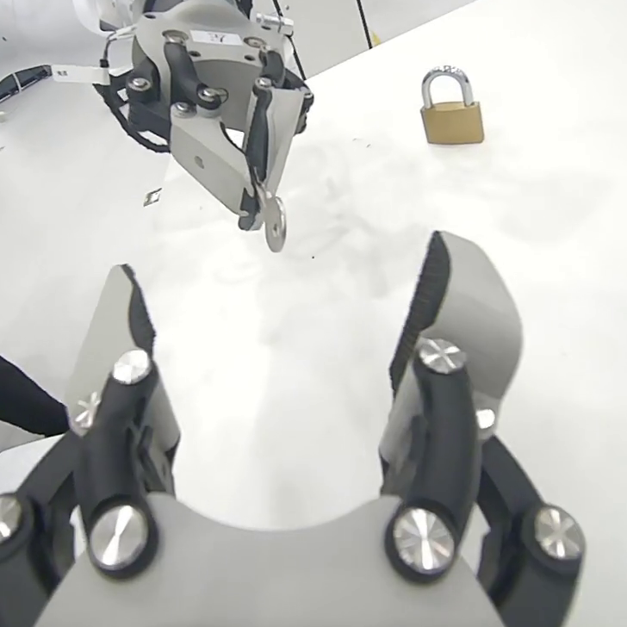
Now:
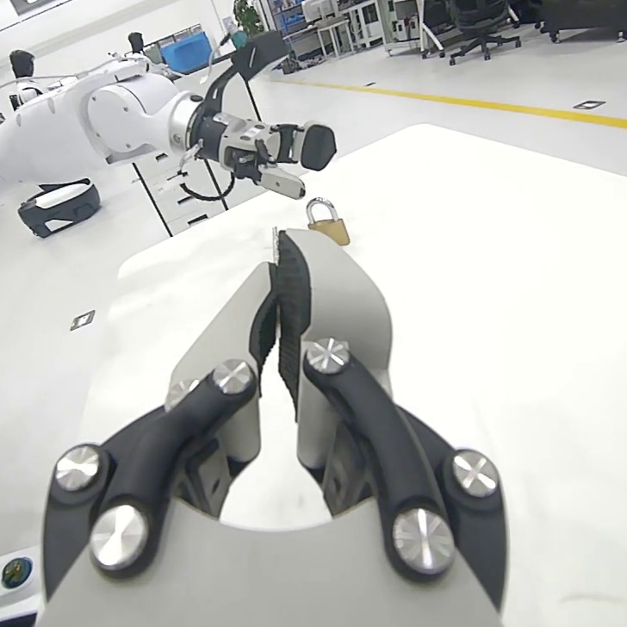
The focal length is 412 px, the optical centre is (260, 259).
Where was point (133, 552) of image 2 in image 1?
on the gripper
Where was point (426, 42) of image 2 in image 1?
out of view
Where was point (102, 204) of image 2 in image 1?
hidden
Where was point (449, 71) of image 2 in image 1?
out of view
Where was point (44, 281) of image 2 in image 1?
[117, 155]
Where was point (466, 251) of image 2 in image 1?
out of view
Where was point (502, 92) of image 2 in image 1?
out of view
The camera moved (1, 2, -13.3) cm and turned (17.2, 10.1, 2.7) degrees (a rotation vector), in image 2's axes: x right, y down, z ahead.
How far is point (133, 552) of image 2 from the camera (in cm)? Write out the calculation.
Match in image 1: it moves with the camera, so can't triangulate
Depth ≈ 5.5 cm
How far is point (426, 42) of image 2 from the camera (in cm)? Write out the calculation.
Match in image 1: out of view, so can't triangulate
Depth ≈ 510.1 cm
